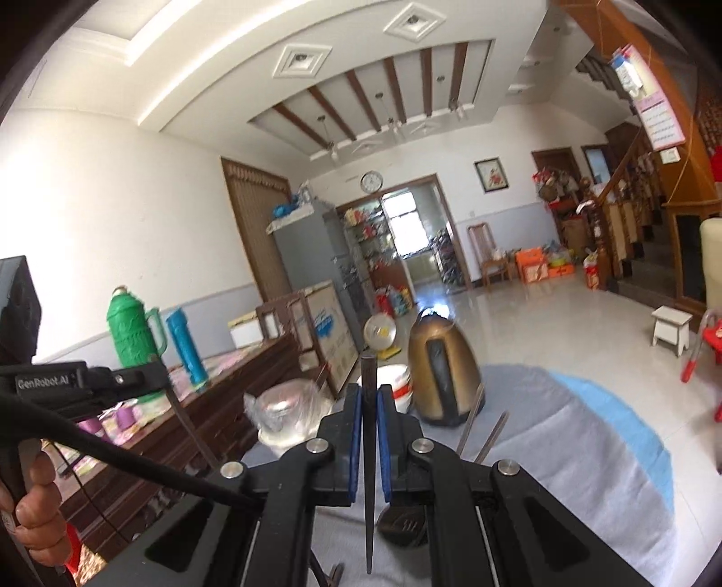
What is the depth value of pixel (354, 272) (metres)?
3.604 metres
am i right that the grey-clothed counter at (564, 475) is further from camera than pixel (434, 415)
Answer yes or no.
no
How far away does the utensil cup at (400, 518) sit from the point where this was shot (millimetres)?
260 millimetres
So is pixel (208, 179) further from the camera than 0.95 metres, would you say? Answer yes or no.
yes
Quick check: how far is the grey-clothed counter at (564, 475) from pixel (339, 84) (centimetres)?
320.8 centimetres
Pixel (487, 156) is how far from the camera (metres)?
3.824 metres
